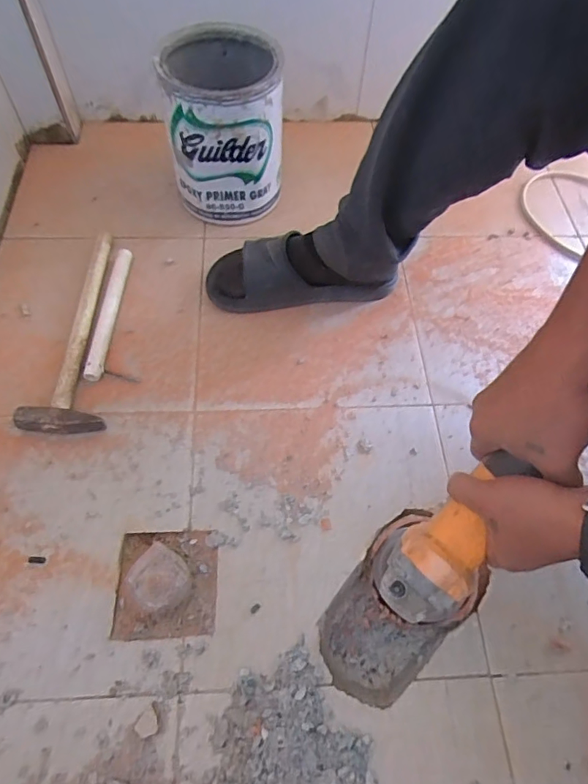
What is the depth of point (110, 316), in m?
0.637
